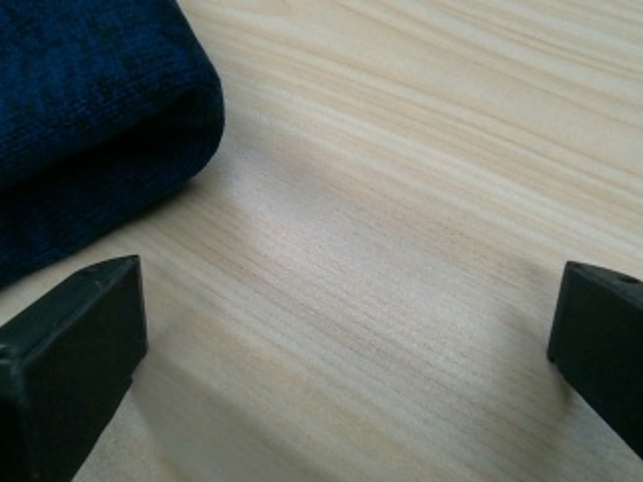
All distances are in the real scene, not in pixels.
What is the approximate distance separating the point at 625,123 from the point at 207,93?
0.12 meters

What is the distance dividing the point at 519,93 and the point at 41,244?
0.479 ft

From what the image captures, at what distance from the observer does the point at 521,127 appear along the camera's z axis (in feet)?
0.44

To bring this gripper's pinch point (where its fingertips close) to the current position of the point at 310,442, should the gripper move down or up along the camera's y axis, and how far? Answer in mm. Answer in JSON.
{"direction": "down", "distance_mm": 36}

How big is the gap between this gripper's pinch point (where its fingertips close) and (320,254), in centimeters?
0.5

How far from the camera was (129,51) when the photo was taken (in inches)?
3.95

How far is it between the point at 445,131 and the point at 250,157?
0.06m

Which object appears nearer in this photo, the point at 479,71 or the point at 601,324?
the point at 601,324

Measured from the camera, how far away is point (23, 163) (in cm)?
9.7

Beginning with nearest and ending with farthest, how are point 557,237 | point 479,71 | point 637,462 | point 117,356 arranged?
point 117,356
point 637,462
point 557,237
point 479,71

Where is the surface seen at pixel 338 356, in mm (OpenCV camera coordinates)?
(4, 26, 100)

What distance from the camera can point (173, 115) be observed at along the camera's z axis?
0.11 metres

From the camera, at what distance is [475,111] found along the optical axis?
0.14 meters

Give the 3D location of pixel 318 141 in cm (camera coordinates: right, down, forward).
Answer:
(-0.1, -2.9, 12.8)

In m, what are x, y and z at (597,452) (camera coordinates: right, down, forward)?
(0.058, 0.045, 0.094)

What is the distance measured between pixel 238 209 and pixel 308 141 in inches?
1.18

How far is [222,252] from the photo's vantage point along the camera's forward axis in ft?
0.36

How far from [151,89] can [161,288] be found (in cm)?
4.7

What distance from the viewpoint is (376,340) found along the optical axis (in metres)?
0.10

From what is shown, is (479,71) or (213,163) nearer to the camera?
(213,163)

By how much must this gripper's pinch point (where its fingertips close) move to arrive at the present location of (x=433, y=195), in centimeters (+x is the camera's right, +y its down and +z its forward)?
(2.6, -1.9, 0.8)

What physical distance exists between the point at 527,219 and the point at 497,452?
0.194ft

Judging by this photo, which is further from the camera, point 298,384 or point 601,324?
point 298,384

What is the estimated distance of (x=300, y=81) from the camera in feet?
0.46

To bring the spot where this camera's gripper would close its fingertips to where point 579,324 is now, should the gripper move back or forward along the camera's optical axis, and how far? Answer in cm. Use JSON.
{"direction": "back", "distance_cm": 3.2}

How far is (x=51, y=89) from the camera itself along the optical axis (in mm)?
98

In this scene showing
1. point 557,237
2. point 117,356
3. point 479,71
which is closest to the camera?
point 117,356
